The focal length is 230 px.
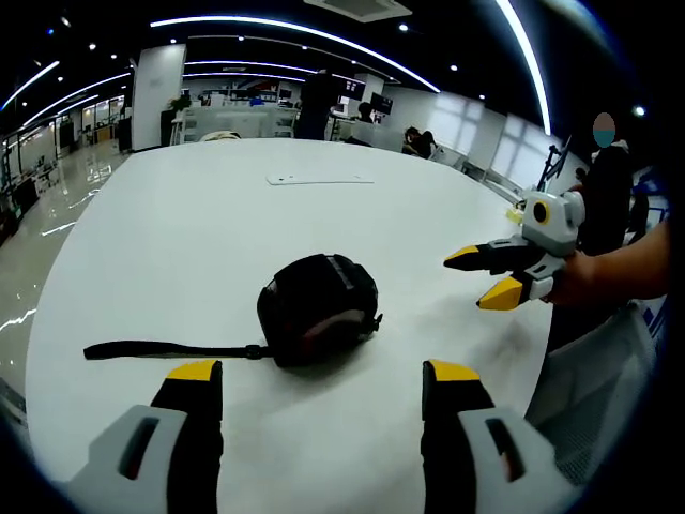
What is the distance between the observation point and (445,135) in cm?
487.3

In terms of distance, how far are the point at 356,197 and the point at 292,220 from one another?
0.195m

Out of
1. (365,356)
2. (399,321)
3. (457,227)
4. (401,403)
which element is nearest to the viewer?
(401,403)

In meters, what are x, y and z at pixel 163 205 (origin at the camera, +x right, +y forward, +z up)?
(-0.309, 0.314, 0.101)

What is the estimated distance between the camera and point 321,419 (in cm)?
13.8

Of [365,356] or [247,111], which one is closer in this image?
[365,356]

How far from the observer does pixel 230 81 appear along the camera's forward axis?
13.682 ft

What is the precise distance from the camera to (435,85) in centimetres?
444.8

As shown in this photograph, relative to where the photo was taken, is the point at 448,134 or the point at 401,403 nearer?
the point at 401,403

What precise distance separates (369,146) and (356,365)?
1.785 metres

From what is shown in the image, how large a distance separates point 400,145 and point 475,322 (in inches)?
77.96

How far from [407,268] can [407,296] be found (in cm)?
5.8

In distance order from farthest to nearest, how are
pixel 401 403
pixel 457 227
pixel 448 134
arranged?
pixel 448 134
pixel 457 227
pixel 401 403

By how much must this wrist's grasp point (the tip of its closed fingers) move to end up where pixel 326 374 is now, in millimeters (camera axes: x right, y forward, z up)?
(-9, 54, -34)

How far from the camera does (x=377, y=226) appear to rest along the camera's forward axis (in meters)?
0.391

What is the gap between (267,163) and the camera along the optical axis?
571mm

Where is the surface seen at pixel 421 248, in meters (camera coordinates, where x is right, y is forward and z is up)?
(0.148, 0.365, 0.021)

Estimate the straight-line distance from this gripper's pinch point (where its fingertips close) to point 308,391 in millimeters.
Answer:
62

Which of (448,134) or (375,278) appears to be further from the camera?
(448,134)

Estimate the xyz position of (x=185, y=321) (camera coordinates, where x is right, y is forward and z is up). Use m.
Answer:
(-0.138, 0.172, -0.056)

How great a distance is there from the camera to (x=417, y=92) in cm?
506.1

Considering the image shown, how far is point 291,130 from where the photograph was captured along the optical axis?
2.786 meters

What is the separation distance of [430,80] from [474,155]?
8.176 ft

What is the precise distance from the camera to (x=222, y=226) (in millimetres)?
297

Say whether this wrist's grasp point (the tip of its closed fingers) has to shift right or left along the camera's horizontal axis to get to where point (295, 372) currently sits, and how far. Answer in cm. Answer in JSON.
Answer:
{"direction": "left", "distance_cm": 3.4}

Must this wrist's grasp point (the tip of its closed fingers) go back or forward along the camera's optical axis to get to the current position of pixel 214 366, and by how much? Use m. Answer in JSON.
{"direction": "back", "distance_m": 0.019}

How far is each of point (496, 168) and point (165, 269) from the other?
6.070 metres
